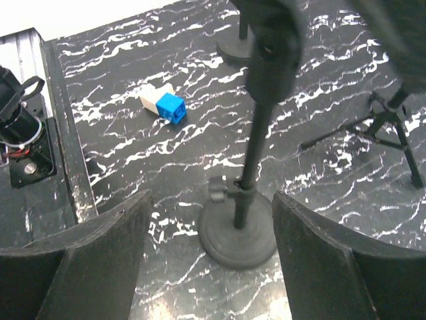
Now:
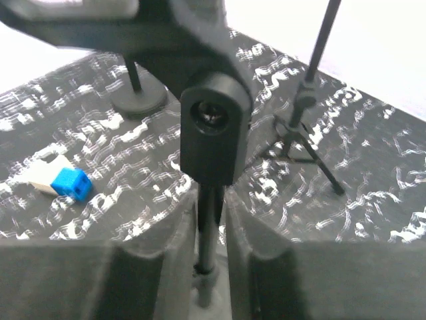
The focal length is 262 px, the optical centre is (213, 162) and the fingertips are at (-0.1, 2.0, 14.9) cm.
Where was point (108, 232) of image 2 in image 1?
[193, 157]
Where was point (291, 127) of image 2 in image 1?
[390, 107]
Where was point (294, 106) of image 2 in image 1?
[400, 87]
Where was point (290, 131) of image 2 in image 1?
[387, 110]
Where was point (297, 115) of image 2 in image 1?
[399, 97]
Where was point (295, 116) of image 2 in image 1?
[398, 97]
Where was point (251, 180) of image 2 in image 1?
[328, 148]
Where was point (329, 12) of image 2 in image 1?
out of view
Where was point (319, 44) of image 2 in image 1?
out of view
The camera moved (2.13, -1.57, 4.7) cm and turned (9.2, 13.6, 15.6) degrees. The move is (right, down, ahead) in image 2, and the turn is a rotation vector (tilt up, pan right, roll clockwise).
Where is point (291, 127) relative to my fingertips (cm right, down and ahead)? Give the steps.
Match in image 1: (390, 107)
Lens distortion: small
Without the rotation = (390, 107) rotated by (-9.2, -13.6, -15.6) degrees = (295, 122)
Disparity in y = 122 - 127 = -5 px, too small to triangulate
Estimated depth ≈ 35.2 cm
Right of the camera = (x - centre x) · depth / focal length = (291 - 213) · 35.2 / 262 = 10.5 cm
Down from the camera = (y - centre y) · depth / focal length = (127 - 162) · 35.2 / 262 = -4.7 cm
From the fingertips = (right, down, depth) - fingertips = (10.5, -4.7, 35.2) - (-0.1, 2.0, 14.9) = (10.6, -6.7, 20.3) cm
Between the fingers? no
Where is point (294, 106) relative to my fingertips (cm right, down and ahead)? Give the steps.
Match in image 1: (400, 87)
Lens distortion: small
Without the rotation = (400, 87) rotated by (-9.2, -13.6, -15.6) degrees = (297, 104)
Disparity in x = 297 - 294 = 3 px, too small to triangulate
Estimated depth ≈ 32.1 cm
Right of the camera = (x - centre x) · depth / focal length = (294 - 213) · 32.1 / 262 = 9.9 cm
Down from the camera = (y - centre y) · depth / focal length = (106 - 162) · 32.1 / 262 = -6.9 cm
From the fingertips = (right, down, depth) - fingertips = (9.9, -6.9, 32.1) - (-0.1, 2.0, 14.9) = (10.0, -8.9, 17.2) cm
Between the fingers? no
